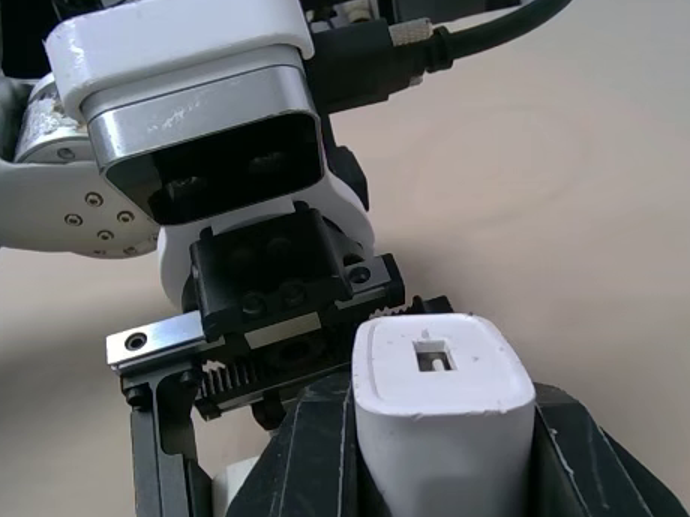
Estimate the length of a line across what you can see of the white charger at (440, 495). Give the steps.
Physical size ≈ 1.7 cm
Edges: (380, 495), (524, 495)
Size in the image = 524 - 380 = 144 px
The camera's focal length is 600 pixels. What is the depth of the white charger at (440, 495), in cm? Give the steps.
Distance = focal length × physical size / size in the image = 600 × 1.7 / 144 = 7.1 cm
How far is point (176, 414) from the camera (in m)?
0.143
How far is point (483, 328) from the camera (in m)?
0.086
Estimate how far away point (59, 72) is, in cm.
9.7
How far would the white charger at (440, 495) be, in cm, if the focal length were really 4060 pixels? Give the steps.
Distance = focal length × physical size / size in the image = 4060 × 1.7 / 144 = 47.9 cm
